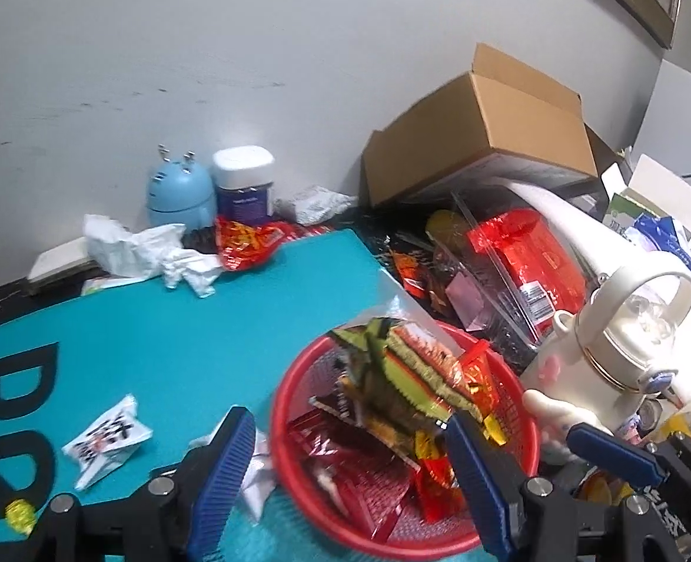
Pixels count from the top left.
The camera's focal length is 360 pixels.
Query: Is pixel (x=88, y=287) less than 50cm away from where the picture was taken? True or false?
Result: true
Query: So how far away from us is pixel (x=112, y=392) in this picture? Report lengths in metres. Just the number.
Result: 0.255
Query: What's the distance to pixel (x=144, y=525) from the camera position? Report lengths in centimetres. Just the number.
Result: 5.4
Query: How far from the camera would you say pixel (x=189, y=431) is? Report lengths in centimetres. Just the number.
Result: 24.4
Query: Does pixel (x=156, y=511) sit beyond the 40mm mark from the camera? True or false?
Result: true
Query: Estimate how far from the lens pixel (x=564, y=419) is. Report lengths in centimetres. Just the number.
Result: 19.7
